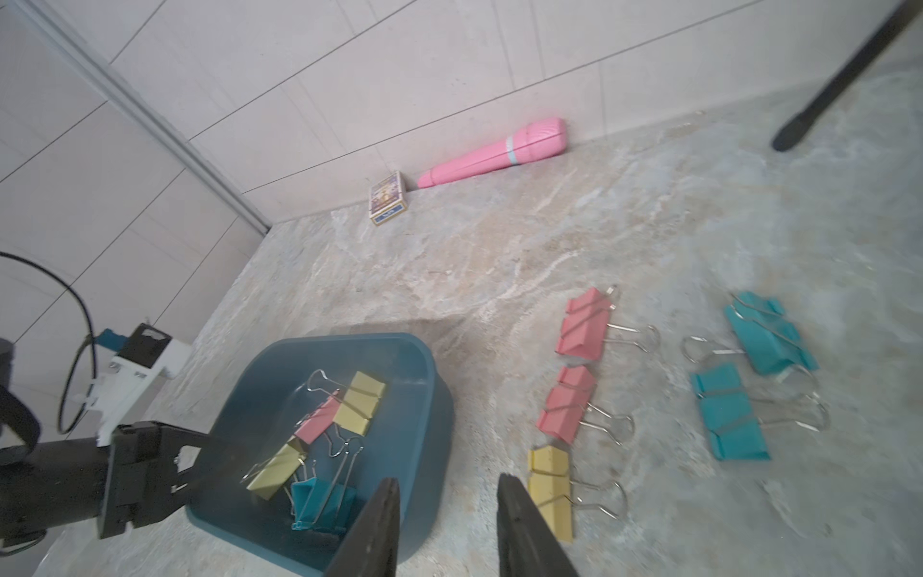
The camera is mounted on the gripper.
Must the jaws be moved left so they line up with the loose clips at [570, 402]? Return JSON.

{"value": false}

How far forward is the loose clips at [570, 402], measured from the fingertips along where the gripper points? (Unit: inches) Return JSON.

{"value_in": 4.5}

